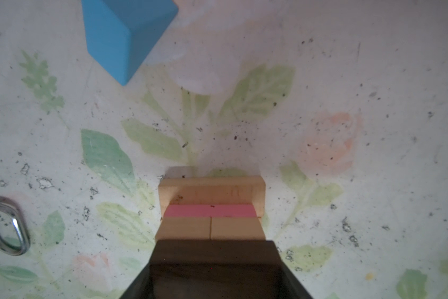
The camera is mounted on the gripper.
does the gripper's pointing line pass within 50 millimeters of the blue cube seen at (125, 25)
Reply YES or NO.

NO

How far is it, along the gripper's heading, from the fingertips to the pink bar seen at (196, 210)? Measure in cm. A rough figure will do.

Close to 3 centimeters.

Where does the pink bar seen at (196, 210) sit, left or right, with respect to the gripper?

Easy: left.

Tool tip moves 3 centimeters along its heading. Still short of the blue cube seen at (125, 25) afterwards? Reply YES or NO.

YES

